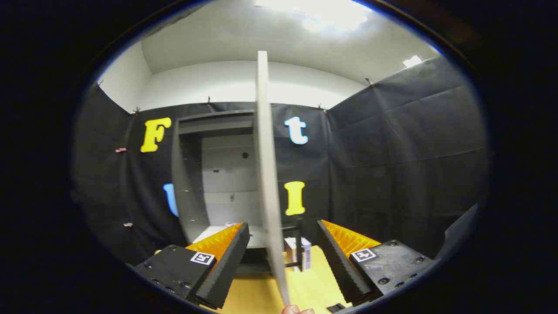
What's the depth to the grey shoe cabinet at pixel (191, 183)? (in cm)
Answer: 58
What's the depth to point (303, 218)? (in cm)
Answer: 108
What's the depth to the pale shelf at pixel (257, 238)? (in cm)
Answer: 55
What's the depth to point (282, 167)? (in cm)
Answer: 106
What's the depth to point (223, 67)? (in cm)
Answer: 104
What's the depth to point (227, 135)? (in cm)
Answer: 74
